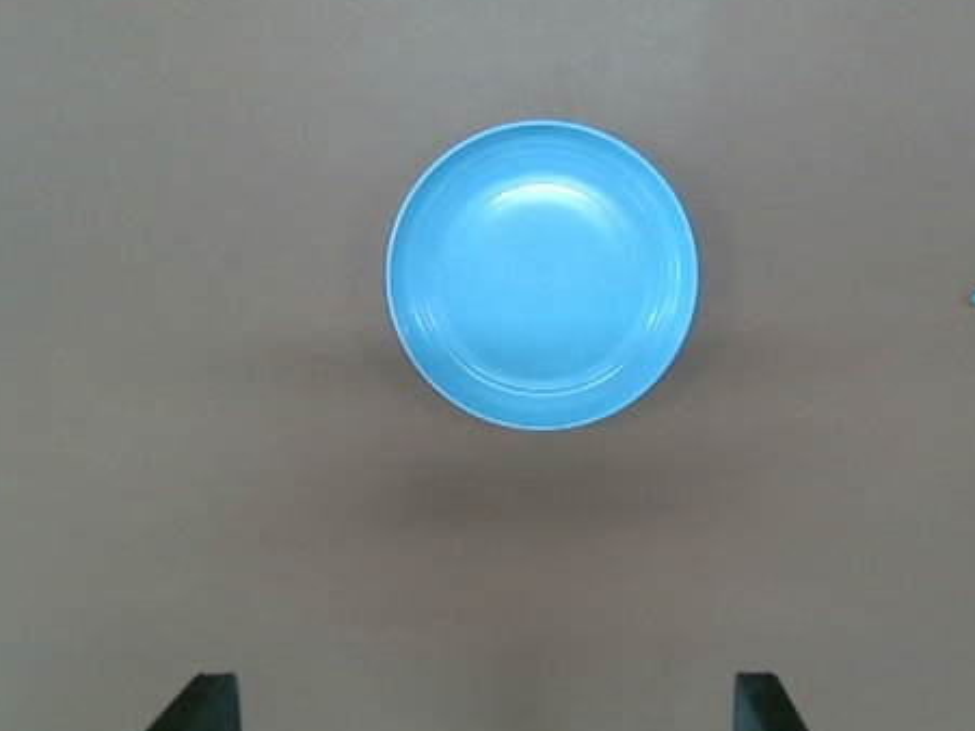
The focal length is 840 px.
will need to grip the blue plate, how wide is it
Use centimeters. Answer: 19.9
